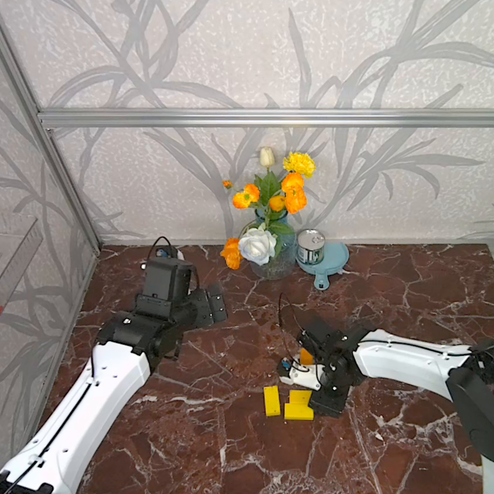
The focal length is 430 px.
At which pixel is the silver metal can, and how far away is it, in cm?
(310, 240), 116.3 cm
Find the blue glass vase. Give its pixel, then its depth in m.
(270, 221), 1.009 m
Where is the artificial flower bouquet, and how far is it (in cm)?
(281, 189), 78.6 cm
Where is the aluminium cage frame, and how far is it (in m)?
(55, 119), 0.951 m
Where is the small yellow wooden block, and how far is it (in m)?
(271, 393), 0.933 m
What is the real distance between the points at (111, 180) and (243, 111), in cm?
40.2
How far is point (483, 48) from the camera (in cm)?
87.5
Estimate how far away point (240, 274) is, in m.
1.174
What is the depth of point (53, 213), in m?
1.068
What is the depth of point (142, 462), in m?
0.850
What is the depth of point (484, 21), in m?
0.838
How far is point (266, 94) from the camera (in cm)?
94.2
